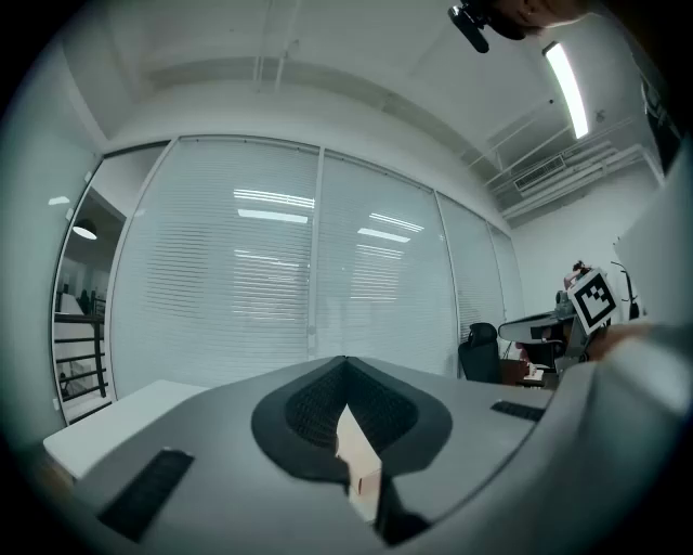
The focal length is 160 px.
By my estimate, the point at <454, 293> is 115 cm from the camera.
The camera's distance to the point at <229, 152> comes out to 76 cm.
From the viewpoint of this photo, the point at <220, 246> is 67 cm away.
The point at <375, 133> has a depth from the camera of 129 cm.
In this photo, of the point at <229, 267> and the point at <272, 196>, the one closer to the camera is the point at <229, 267>.
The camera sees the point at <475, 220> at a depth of 162 cm.
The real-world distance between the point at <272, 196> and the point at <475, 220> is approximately 215 cm.
